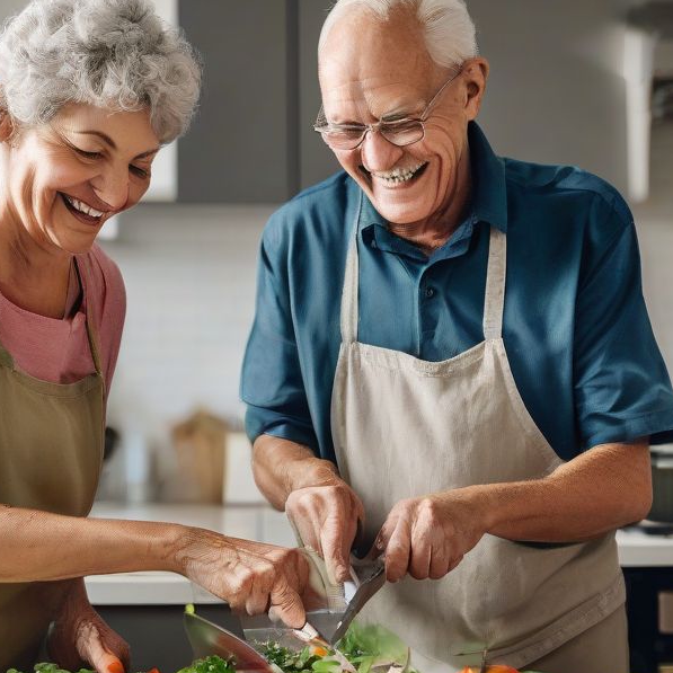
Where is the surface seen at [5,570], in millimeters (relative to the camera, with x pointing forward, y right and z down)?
(1623, -437, 309)

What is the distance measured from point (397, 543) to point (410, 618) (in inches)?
15.4

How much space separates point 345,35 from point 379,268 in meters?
0.40

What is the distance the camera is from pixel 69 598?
1973mm

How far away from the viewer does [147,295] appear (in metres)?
3.93

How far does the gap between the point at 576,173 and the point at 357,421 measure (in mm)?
560

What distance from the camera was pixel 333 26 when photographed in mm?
1976

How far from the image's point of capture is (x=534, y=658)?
204 cm

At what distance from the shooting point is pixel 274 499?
6.80ft

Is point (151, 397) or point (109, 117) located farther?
point (151, 397)

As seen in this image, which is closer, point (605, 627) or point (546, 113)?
point (605, 627)

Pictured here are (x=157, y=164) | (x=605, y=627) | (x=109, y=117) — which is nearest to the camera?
(x=109, y=117)

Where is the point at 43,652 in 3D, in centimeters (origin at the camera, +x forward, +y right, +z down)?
(195, -46, 50)

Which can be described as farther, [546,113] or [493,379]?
[546,113]

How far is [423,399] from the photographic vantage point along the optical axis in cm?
208

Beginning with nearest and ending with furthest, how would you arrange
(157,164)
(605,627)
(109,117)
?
1. (109,117)
2. (605,627)
3. (157,164)

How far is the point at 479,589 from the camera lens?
204cm

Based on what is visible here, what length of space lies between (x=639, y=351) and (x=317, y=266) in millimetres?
552

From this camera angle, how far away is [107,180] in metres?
1.80

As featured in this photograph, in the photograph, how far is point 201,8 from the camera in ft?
11.5

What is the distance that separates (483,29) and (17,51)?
6.70 ft

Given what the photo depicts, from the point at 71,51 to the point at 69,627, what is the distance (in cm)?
87

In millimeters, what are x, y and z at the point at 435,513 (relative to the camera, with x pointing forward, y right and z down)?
(1734, 136, 244)
